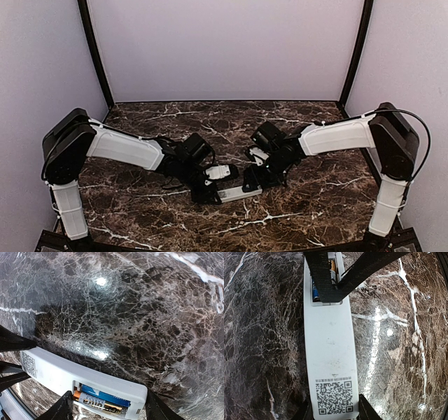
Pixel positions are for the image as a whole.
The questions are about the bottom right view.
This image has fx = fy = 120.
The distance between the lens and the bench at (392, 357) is 4.2 in.
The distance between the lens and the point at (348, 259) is 4.7 in.
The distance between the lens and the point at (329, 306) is 3.4 in.
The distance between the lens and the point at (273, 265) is 4.3 in.
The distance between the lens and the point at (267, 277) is 4.2 in.
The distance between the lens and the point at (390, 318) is 4.5 in.
